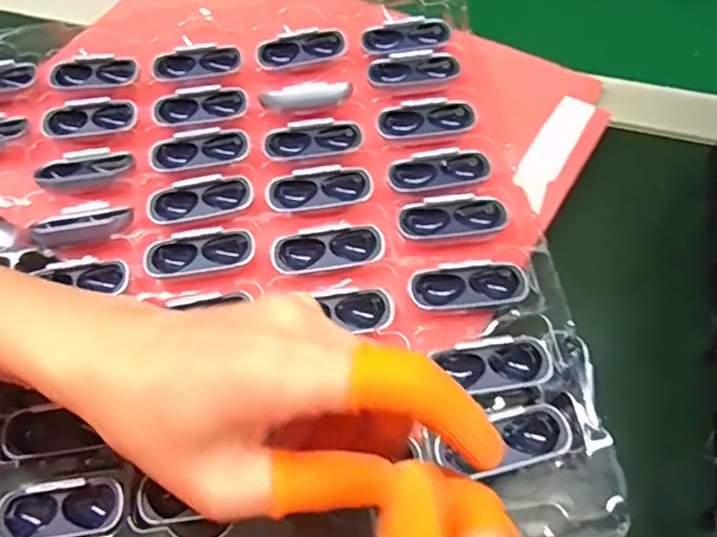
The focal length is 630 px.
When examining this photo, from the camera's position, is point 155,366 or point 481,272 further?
point 481,272

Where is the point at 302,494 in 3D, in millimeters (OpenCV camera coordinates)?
(-17, 69, 196)

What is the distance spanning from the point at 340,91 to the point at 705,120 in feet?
0.75

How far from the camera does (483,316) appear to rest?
1.090 feet

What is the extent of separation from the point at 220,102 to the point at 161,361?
24.2cm

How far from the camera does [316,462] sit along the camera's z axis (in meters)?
0.20

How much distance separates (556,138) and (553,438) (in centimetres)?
18.5

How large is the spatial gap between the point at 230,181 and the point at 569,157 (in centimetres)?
20.4

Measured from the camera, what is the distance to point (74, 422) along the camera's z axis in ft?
1.01

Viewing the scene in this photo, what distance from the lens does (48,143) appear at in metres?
0.38

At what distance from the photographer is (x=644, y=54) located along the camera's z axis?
0.51m

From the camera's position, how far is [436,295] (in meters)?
0.33

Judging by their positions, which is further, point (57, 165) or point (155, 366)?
point (57, 165)

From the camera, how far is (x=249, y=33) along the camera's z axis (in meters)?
0.41

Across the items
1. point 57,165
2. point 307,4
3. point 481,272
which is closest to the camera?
point 481,272

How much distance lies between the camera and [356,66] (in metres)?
0.40

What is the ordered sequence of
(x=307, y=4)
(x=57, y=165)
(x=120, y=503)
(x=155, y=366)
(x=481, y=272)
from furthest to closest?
1. (x=307, y=4)
2. (x=57, y=165)
3. (x=481, y=272)
4. (x=120, y=503)
5. (x=155, y=366)

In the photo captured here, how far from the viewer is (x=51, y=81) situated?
395 mm

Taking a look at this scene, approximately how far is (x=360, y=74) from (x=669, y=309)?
23.1 centimetres

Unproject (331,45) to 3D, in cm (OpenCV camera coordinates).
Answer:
(-1.8, -15.1, 41.6)

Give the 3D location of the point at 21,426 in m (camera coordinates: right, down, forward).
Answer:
(-0.167, 0.079, 0.308)

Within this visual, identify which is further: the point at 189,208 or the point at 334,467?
the point at 189,208

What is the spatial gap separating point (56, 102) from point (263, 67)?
0.14 m
